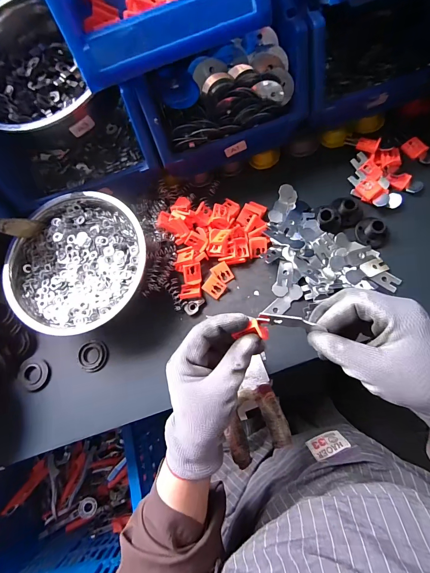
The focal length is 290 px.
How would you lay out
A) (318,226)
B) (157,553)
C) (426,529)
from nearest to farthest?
(426,529) → (157,553) → (318,226)

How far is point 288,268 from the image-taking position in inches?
15.43

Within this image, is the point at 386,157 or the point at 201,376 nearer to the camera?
the point at 201,376

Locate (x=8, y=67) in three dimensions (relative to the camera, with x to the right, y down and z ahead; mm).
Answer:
(-282, -299, 392)

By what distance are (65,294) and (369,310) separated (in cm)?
34.6

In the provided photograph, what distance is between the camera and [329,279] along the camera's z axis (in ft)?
1.253

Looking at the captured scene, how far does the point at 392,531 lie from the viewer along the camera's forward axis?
235 millimetres

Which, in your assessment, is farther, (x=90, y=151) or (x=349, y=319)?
(x=90, y=151)

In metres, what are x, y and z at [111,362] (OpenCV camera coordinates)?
(-0.147, 0.108, 0.407)

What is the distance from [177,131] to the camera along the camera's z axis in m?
0.374

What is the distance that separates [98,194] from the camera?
389 mm

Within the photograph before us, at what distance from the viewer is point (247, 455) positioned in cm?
33.1

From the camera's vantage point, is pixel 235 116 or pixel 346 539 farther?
pixel 235 116

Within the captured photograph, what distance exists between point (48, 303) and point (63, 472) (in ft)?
2.354

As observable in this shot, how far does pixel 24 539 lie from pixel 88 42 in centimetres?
109.5

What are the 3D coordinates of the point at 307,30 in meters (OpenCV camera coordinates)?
(0.099, -0.274, 0.307)

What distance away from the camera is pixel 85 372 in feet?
1.340

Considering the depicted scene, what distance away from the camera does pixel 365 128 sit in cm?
42.6

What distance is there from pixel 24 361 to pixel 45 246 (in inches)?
6.81

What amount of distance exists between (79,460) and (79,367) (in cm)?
63.4

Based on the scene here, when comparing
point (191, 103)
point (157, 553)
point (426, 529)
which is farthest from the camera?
point (191, 103)

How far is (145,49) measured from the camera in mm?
283

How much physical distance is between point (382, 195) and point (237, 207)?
0.199 metres
